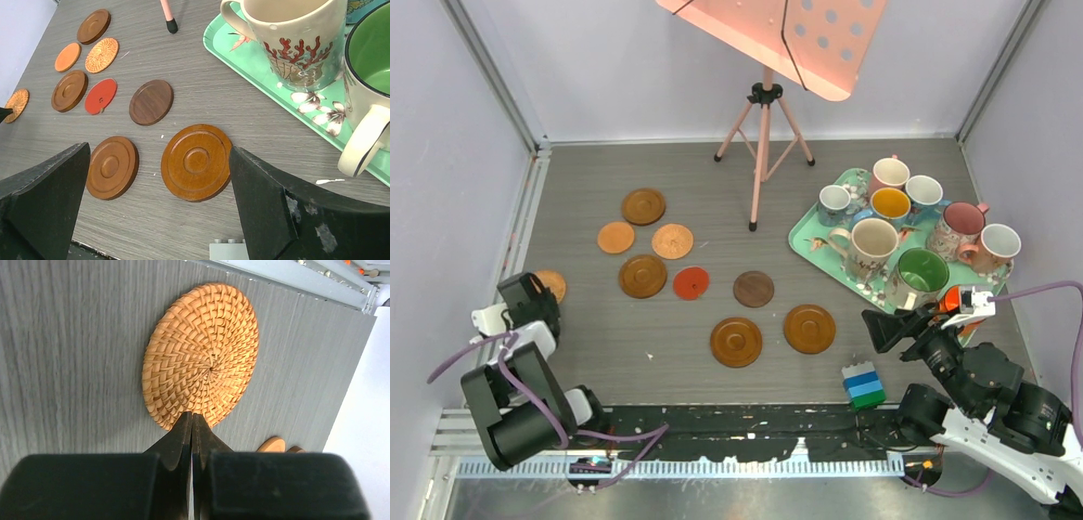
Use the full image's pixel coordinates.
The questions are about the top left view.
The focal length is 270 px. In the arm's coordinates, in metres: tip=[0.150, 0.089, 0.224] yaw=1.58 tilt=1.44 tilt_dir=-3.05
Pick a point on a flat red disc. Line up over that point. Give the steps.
Flat red disc: at (101, 95)
Spot straight below the gripper: (259, 218)
Gap right in the picture ≈ -0.276 m
Gap up in the picture ≈ 0.270 m
Picture right, in the arm's axes = (cos(yaw), sin(yaw)) = (cos(1.58), sin(1.58)) = (-0.009, 1.000)
Picture up, in the arm's axes = (-sin(yaw), cos(yaw)) = (-1.000, -0.009)
Move = gap right × picture right + gap up × picture up = -0.276 × (-0.009, 1.000) + 0.270 × (-1.000, -0.009) = (-0.268, -0.278) m
Target = tip + move = (0.150, 0.089) + (-0.268, -0.278) = (-0.118, -0.189) m
Length of the move = √((-0.268)² + (-0.278)²) = 0.386 m
Lined up to begin with (within 0.02 m)? 0.386 ≥ 0.02, so no
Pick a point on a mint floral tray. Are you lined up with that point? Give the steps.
Mint floral tray: at (245, 52)
Spot straight below the gripper: (259, 218)
Gap right in the picture ≈ 0.023 m (as if seen from straight overhead; perspective puts the point's pixel left of the landing spot)
Gap up in the picture ≈ 0.243 m
Picture right, in the arm's axes = (cos(yaw), sin(yaw)) = (cos(1.58), sin(1.58)) = (-0.009, 1.000)
Picture up, in the arm's axes = (-sin(yaw), cos(yaw)) = (-1.000, -0.009)
Move = gap right × picture right + gap up × picture up = 0.023 × (-0.009, 1.000) + 0.243 × (-1.000, -0.009) = (-0.243, 0.021) m
Target = tip + move = (0.150, 0.089) + (-0.243, 0.021) = (-0.093, 0.110) m
Length of the move = √((-0.243)² + 0.021²) = 0.244 m
Lined up (within 0.02 m)? 0.244 ≥ 0.02, so no
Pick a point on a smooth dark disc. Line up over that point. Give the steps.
Smooth dark disc: at (151, 101)
Spot straight below the gripper: (259, 218)
Gap right in the picture ≈ -0.148 m
Gap up in the picture ≈ 0.208 m
Picture right, in the arm's axes = (cos(yaw), sin(yaw)) = (cos(1.58), sin(1.58)) = (-0.009, 1.000)
Picture up, in the arm's axes = (-sin(yaw), cos(yaw)) = (-1.000, -0.009)
Move = gap right × picture right + gap up × picture up = -0.148 × (-0.009, 1.000) + 0.208 × (-1.000, -0.009) = (-0.207, -0.150) m
Target = tip + move = (0.150, 0.089) + (-0.207, -0.150) = (-0.057, -0.061) m
Length of the move = √((-0.207)² + (-0.150)²) = 0.256 m
Lined up to begin with (within 0.02 m)? 0.256 ≥ 0.02, so no
